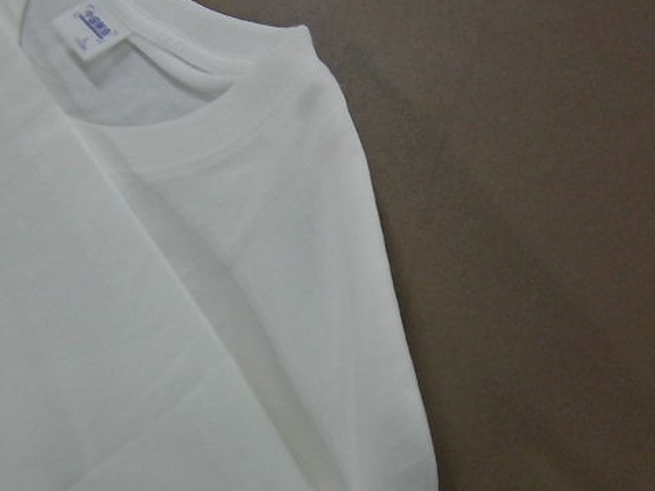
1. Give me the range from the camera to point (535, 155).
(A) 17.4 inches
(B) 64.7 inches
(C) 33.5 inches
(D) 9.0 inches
D
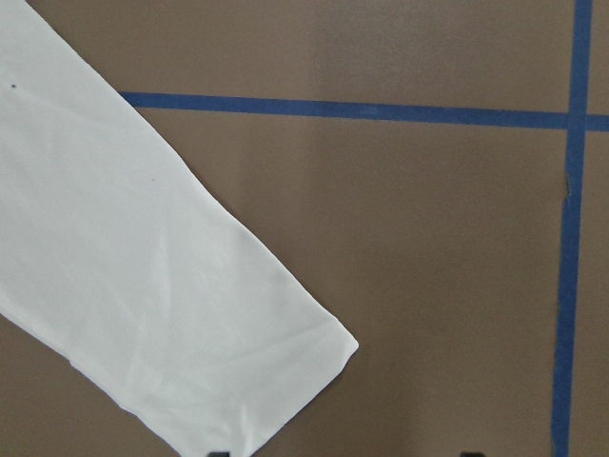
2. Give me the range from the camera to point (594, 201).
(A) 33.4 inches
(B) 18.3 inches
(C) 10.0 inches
C
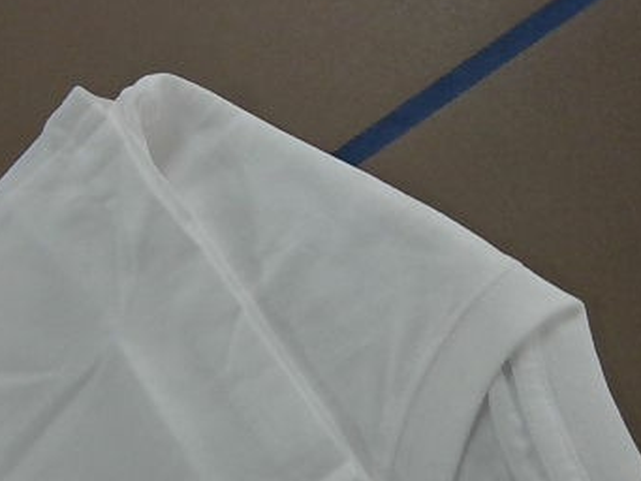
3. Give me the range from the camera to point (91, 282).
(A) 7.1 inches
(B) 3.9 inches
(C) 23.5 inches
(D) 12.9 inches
D
